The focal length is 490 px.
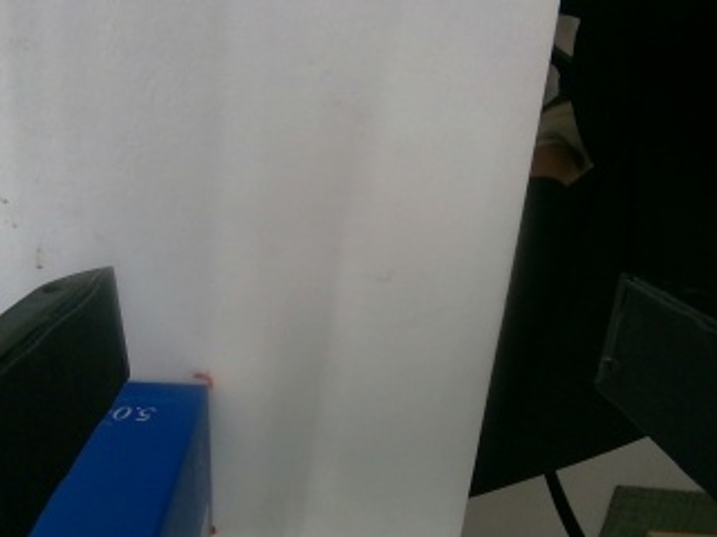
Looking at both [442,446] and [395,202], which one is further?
[442,446]

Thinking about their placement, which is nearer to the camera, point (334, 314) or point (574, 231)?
point (334, 314)

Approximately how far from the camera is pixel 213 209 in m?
0.212

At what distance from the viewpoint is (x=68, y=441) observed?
6.8cm

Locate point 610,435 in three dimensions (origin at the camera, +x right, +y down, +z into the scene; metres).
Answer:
(0.190, 0.127, 0.385)

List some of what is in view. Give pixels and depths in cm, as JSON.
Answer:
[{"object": "blue box", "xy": [135, 464], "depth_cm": 17.5}]

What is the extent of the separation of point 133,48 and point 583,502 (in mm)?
1269

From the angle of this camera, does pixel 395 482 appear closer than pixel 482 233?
No

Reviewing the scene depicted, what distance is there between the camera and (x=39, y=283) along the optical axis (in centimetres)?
21.2

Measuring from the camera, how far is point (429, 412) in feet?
0.841

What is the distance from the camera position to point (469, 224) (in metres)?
0.230

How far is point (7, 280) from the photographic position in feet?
0.686

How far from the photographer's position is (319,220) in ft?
0.723

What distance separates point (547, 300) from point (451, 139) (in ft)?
0.651

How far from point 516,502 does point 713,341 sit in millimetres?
1160

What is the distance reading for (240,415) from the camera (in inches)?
9.58

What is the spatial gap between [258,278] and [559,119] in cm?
54.3

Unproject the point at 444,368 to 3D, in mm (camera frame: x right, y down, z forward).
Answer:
(43, 50, 250)
